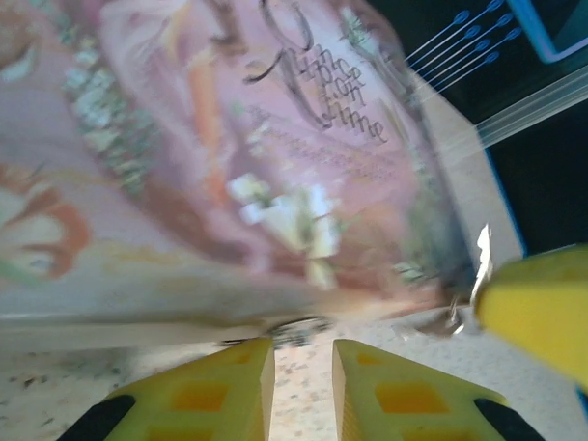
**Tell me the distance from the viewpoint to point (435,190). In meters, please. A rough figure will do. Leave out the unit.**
0.17

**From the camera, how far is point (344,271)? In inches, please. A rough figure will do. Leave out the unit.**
4

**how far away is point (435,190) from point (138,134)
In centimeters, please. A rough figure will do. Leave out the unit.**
14

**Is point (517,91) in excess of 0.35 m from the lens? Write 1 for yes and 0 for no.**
1

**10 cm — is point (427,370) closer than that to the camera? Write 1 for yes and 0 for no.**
1

